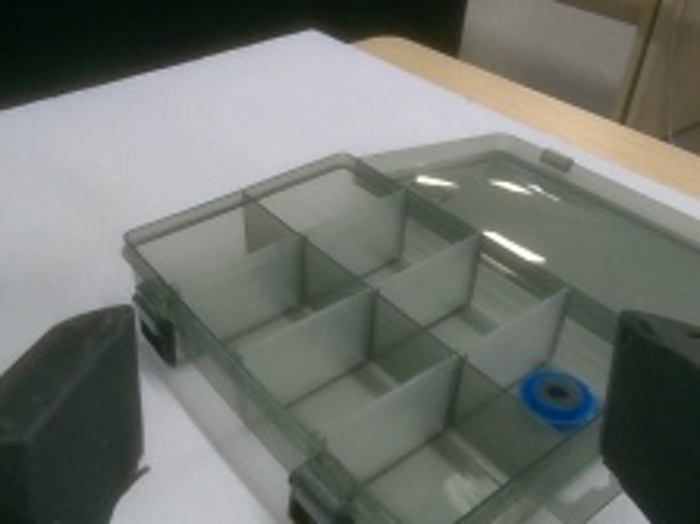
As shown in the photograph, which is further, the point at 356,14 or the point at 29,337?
the point at 356,14

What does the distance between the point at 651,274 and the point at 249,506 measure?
0.24 meters

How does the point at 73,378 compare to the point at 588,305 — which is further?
the point at 588,305

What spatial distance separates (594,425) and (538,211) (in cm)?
19.4

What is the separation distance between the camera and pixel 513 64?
2430 mm

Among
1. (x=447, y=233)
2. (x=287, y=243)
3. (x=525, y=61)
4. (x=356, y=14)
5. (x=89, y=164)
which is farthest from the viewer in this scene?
(x=525, y=61)

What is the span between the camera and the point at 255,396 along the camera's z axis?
234mm

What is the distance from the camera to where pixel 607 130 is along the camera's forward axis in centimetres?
54.3

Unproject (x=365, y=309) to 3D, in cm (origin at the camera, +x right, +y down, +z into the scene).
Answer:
(0.6, 1.9, 27.7)

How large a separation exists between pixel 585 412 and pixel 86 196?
0.30 metres

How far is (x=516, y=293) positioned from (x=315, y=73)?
12.74 inches

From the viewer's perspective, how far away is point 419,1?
118.5cm

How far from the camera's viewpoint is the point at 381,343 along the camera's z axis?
11.18 inches

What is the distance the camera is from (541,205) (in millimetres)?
404

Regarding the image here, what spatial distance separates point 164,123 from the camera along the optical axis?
0.49 metres

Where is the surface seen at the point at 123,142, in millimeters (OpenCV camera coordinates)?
(-154, -81, 462)

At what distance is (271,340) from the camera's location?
0.818 feet
